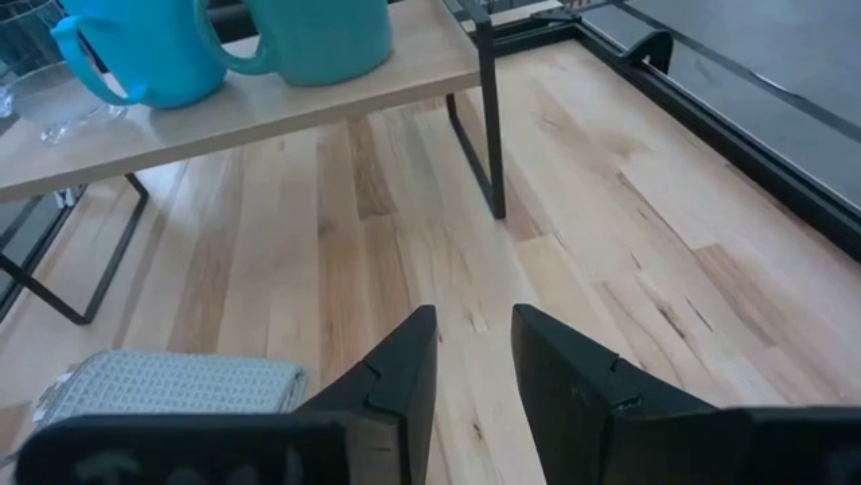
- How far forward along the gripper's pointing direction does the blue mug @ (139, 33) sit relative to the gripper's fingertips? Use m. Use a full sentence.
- For the fingertips to be even with the blue mug @ (139, 33), the arm must advance 0.231 meters.
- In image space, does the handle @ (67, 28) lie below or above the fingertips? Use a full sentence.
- In the photo, the handle @ (67, 28) is above the fingertips.
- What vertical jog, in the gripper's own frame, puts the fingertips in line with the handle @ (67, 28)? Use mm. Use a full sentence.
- For the arm to point straight at the handle @ (67, 28), its up/down shift in the gripper frame is 86 millimeters up.
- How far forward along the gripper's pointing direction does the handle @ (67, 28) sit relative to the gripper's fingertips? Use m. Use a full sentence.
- For the fingertips to be even with the handle @ (67, 28), the arm must advance 0.198 meters.
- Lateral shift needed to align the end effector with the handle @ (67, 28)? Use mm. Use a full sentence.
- Laterally, the handle @ (67, 28) lies away from the gripper tips by 235 millimeters left.
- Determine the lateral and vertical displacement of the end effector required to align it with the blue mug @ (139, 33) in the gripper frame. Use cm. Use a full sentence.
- The alignment correction needed for the blue mug @ (139, 33) in the end effector's frame is 21.2 centimeters left and 8.7 centimeters up.
